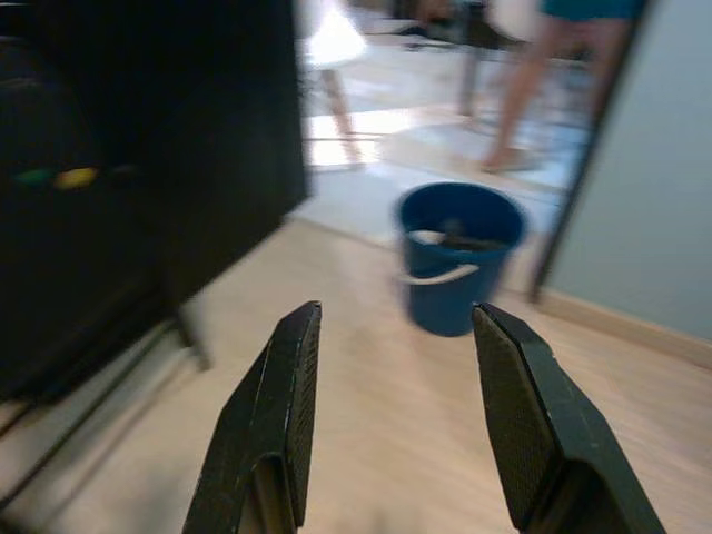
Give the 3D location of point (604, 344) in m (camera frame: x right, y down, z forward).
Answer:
(0.556, 0.184, 1.013)

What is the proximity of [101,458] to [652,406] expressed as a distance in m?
1.063

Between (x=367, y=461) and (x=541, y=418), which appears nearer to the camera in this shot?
(x=541, y=418)

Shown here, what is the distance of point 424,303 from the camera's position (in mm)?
970

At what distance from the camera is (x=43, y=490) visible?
812mm

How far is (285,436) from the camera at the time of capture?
0.067 m

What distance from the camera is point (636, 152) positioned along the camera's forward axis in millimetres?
831

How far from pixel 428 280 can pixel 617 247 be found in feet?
1.323

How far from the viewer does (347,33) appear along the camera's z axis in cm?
142.3

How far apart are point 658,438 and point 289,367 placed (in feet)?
3.311

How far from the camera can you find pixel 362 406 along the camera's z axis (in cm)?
89.4

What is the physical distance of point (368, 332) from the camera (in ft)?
3.421

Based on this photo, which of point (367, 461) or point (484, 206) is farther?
point (484, 206)

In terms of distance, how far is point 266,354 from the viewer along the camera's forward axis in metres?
0.084

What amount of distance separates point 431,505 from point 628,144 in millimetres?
739

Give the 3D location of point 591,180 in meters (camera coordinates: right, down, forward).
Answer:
(0.463, -0.162, 0.892)

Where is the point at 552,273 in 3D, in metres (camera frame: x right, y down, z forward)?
(0.451, 0.025, 1.043)

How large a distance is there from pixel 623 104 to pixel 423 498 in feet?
2.567

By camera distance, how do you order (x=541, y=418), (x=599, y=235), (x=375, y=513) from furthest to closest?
(x=599, y=235)
(x=375, y=513)
(x=541, y=418)

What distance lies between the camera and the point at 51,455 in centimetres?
76.8

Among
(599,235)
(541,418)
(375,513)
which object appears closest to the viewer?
(541,418)

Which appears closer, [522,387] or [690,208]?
[522,387]

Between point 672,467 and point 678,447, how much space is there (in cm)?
4.4
